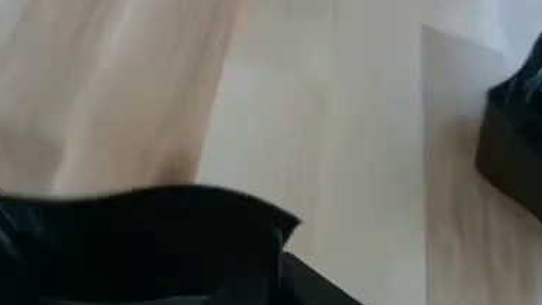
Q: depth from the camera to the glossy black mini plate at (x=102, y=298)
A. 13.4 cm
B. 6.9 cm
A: A. 13.4 cm
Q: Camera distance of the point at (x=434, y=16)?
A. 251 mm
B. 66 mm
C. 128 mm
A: A. 251 mm
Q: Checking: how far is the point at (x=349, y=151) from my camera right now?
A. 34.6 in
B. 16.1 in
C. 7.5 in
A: C. 7.5 in
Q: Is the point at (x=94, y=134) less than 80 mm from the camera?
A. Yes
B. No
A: B. No
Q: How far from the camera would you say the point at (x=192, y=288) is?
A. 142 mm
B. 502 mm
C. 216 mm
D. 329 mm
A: A. 142 mm
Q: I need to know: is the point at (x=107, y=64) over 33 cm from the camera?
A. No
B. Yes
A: A. No
